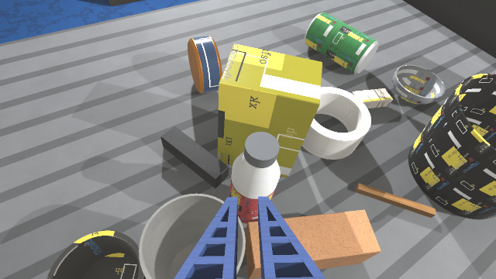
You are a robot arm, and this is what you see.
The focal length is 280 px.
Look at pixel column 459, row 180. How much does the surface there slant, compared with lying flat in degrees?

roughly 85°

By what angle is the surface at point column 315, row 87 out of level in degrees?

roughly 1°

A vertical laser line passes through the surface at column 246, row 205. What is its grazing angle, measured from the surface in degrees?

roughly 0°

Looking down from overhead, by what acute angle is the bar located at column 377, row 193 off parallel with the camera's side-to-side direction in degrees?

roughly 19°

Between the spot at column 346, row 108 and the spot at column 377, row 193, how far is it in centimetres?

roughly 13.7 cm

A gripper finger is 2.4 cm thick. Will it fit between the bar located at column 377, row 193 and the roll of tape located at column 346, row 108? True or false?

true

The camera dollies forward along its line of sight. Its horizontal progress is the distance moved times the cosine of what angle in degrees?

roughly 54°

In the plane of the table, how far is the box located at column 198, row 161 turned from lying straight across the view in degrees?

roughly 38°

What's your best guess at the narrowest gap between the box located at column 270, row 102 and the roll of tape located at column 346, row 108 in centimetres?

roughly 0.8 cm

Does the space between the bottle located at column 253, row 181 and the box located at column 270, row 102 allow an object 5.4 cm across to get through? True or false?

false

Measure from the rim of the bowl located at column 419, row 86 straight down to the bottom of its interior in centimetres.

roughly 3.1 cm

